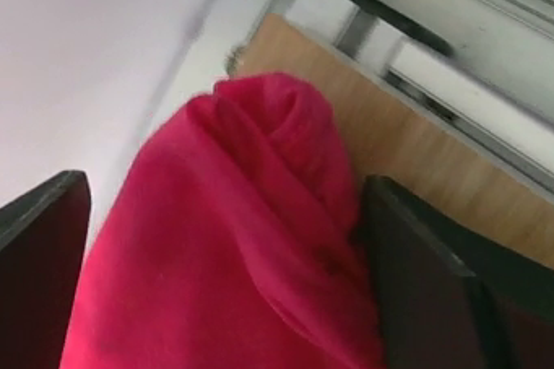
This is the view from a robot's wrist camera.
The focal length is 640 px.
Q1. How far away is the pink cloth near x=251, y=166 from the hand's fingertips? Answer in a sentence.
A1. I'd put it at 2.3 cm.

